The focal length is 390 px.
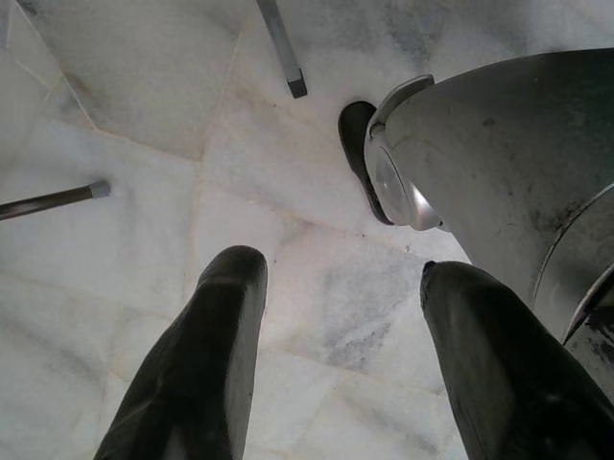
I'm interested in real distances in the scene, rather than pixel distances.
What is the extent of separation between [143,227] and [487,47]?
0.59 meters

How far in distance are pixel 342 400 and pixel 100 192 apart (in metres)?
0.56

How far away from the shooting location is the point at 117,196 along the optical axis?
629mm

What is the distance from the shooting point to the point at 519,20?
1.778 ft

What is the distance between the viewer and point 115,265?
0.66 metres

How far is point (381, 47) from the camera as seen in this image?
1.815ft

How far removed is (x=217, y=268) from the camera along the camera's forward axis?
0.271 feet

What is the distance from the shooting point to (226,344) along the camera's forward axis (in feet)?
0.20

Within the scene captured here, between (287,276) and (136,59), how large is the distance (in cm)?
40.0

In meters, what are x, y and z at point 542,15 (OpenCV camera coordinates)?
(0.322, -0.294, 0.540)

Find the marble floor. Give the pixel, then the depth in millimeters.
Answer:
(144,144), 604 millimeters

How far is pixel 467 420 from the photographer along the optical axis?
0.249ft

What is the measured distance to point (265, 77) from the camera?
568mm

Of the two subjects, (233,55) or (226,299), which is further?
(233,55)

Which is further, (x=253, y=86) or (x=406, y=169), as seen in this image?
(x=253, y=86)

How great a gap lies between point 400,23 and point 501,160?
497mm

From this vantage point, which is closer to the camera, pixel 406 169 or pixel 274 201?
pixel 406 169

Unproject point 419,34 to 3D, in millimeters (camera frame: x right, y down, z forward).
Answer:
(155, -273, 548)
